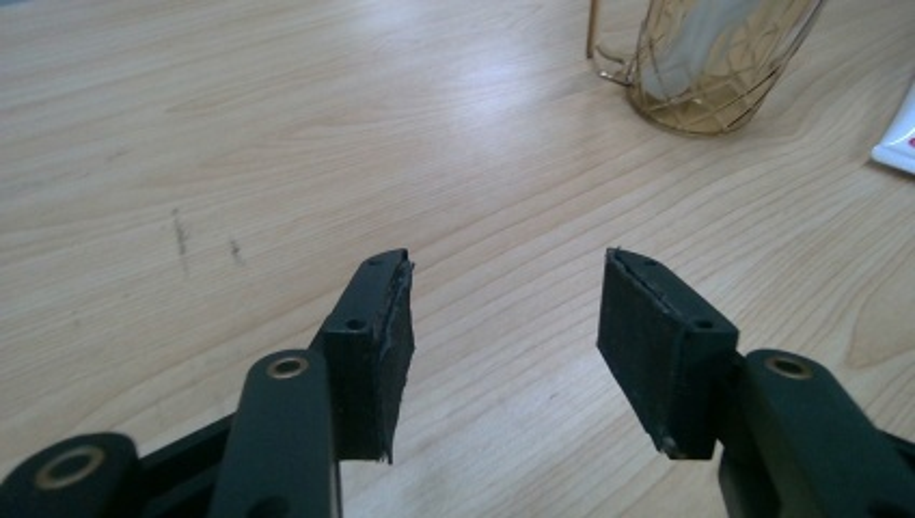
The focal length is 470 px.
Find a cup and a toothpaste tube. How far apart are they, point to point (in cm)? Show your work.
Cup: pixel (715, 48), depth ≈ 22.1 cm
Toothpaste tube: pixel (890, 156), depth ≈ 22.9 cm
Difference in the image plane ≈ 10.3 cm
Depth difference = 22.9 - 22.1 = 0.8 cm
Straight-line distance = sqrt(difference in the image plane^2 + depth difference^2) = sqrt(10.3^2 + 0.8^2) = 10.3 cm
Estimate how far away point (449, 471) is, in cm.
15.3
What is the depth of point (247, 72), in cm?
28.4
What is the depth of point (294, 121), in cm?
25.6
